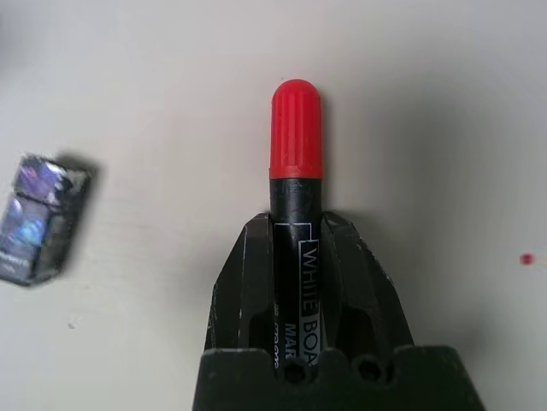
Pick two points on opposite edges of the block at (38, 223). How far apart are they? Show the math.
Real size ≈ 4.3 cm
Edge pixels: (19, 285), (58, 164)
Apparent size = √((58 − 19)² + (285 − 164)²) = 127 px
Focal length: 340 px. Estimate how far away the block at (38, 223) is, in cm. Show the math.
Depth = focal length × real size / apparent size = 340 × 4.3 / 127 = 11.5 cm
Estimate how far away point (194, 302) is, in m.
0.12
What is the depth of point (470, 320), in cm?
12.5
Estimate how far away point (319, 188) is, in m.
0.12
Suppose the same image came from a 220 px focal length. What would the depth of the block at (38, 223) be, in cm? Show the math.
Depth = focal length × real size / apparent size = 220 × 4.3 / 127 = 7.4 cm
